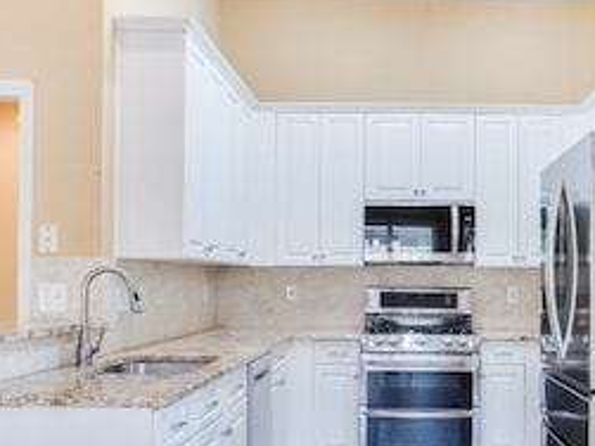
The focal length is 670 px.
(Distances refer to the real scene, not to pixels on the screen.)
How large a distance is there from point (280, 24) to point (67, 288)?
2944 millimetres

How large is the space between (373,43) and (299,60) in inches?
22.9

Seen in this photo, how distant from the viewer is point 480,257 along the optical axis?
4.69m

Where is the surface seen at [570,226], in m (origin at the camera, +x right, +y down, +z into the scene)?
(1.14, 0.01, 2.65)

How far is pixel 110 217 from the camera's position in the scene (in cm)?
338

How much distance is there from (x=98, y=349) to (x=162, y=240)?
64 centimetres

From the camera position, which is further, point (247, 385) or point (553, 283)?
point (247, 385)

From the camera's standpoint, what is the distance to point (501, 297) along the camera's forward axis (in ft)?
16.1

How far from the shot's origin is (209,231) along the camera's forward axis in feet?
12.8

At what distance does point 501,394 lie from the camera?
14.2ft

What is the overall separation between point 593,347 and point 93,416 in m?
1.76

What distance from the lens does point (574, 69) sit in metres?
5.01

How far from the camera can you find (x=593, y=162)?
2.43 metres

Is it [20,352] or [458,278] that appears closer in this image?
[20,352]

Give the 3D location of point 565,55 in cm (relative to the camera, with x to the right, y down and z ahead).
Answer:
(209, -130, 504)

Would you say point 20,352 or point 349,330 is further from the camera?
point 349,330

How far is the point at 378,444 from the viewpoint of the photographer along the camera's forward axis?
435 centimetres

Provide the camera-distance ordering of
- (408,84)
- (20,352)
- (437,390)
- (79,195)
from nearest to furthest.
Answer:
1. (20,352)
2. (79,195)
3. (437,390)
4. (408,84)

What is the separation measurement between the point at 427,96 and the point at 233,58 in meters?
1.53

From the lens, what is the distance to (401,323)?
489cm

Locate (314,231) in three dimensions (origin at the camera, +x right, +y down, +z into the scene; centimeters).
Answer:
(15, 7, 492)

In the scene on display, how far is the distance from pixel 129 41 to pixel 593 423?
2.76 metres

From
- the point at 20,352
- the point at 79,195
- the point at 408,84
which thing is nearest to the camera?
the point at 20,352
